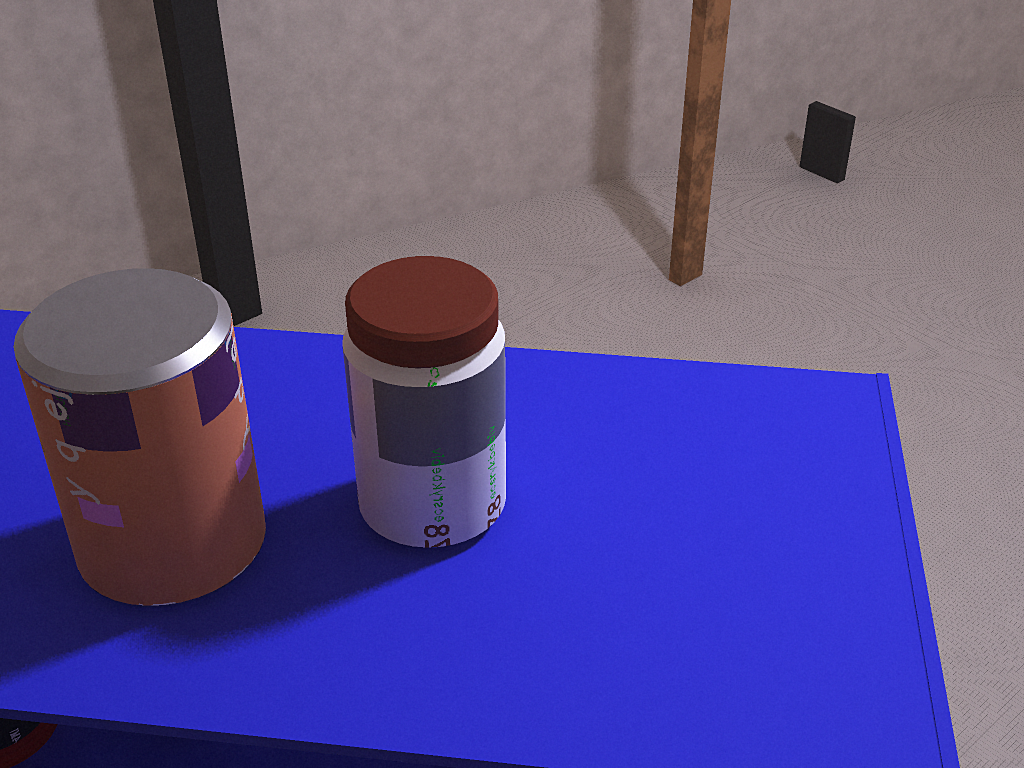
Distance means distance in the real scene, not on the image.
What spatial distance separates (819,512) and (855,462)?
38 mm

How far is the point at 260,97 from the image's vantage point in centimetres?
309.8

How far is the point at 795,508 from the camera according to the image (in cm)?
52.2

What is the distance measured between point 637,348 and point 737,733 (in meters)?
2.61

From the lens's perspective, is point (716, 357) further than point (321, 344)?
Yes

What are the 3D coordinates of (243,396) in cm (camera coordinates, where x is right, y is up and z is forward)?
(-9.9, -0.5, 46.4)

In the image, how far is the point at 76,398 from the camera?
0.41 metres

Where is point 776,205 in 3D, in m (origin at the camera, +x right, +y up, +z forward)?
(0.752, 0.507, 3.580)

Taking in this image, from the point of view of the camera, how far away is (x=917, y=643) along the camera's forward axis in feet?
1.52

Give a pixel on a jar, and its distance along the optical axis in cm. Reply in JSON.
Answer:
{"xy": [426, 399], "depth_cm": 45.1}

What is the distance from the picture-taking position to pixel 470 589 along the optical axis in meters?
0.49

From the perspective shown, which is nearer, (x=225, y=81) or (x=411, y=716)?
(x=411, y=716)

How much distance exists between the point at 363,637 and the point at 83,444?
12.3cm

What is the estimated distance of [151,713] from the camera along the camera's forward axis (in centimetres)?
43.9

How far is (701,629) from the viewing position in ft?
1.54

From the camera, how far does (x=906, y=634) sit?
46.8 centimetres

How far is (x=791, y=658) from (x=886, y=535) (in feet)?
0.27

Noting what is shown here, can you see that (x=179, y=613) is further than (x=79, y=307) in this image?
Yes
